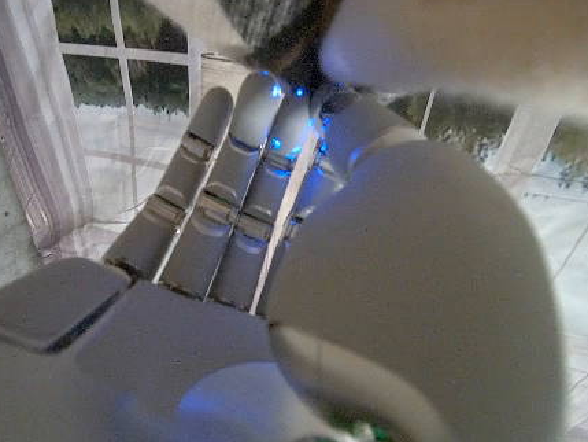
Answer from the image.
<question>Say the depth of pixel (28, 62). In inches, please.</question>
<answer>About 13.7 inches.</answer>
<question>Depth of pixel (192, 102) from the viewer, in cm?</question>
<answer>About 36.0 centimetres.</answer>
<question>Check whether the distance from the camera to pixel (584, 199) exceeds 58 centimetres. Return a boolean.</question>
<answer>False</answer>
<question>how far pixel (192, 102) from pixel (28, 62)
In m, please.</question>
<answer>About 0.220 metres.</answer>
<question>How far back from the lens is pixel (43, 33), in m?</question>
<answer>About 0.336 metres.</answer>
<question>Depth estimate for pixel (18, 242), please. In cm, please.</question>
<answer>About 49.8 centimetres.</answer>
